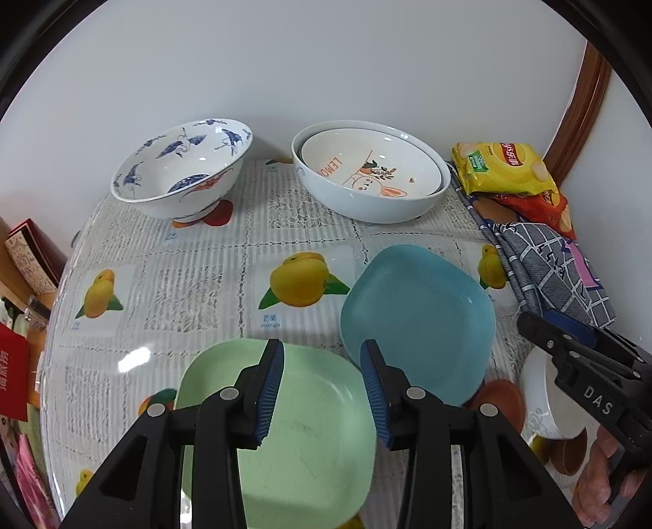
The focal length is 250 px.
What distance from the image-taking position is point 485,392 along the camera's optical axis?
166 millimetres

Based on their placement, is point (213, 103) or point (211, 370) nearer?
point (211, 370)

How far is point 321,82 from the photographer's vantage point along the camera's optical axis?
0.269m

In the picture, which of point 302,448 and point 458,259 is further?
point 458,259

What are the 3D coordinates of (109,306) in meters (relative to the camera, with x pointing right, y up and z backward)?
(-0.236, -0.026, -0.204)

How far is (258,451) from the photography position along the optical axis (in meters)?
0.154

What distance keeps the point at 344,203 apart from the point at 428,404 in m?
0.207

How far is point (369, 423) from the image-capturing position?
149mm

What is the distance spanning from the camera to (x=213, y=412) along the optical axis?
6.5 centimetres

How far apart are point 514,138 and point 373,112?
338 millimetres

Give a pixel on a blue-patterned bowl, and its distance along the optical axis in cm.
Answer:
(183, 171), 29.0 cm

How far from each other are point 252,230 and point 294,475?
0.801 ft

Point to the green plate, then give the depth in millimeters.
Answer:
[310, 448], 158 millimeters

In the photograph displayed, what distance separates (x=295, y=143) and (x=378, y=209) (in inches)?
5.19

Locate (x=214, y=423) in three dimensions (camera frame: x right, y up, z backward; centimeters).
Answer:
(-3.2, -4.2, -6.1)

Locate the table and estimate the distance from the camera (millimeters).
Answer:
(261, 228), 272 millimeters

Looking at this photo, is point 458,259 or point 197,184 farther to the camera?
point 458,259

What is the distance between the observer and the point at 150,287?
221mm

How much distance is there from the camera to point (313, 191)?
252mm

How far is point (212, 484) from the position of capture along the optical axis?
0.133ft
